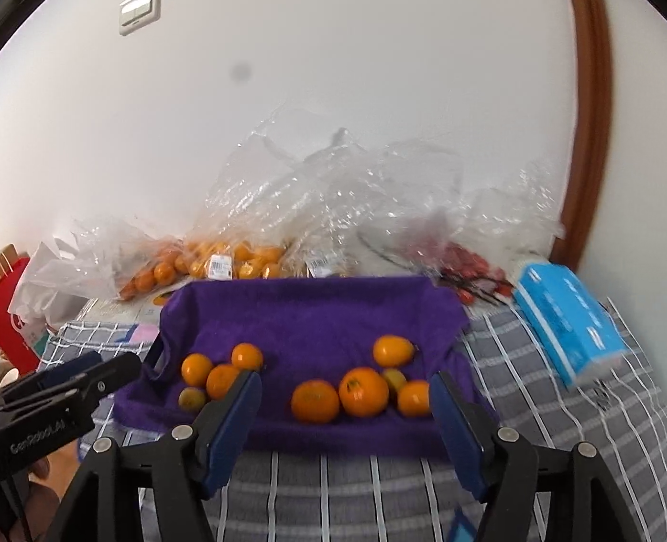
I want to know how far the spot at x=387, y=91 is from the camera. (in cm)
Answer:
38.5 cm.
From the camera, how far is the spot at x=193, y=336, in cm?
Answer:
33.6 cm.
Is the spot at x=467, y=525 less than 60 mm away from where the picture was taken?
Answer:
No.
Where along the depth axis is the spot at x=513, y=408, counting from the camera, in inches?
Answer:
8.8 in.
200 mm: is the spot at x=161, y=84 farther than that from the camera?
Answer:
Yes.
